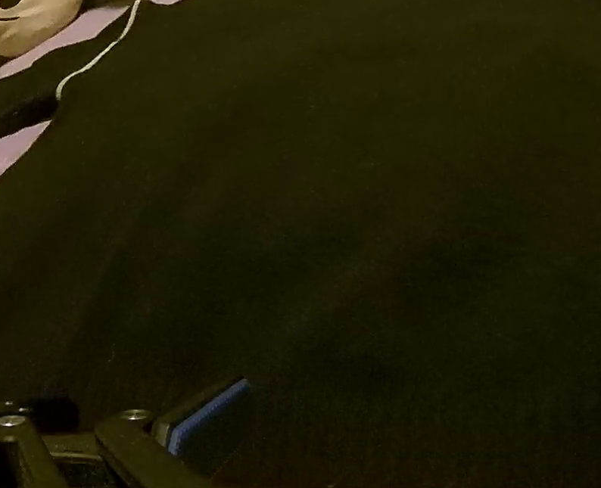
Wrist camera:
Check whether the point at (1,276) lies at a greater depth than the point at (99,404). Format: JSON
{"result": true}
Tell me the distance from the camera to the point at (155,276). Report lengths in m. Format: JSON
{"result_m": 0.295}
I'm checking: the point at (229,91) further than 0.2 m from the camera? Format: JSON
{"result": true}
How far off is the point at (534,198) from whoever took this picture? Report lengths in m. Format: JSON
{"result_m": 0.234}
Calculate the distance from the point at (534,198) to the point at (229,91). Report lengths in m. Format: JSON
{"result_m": 0.249}
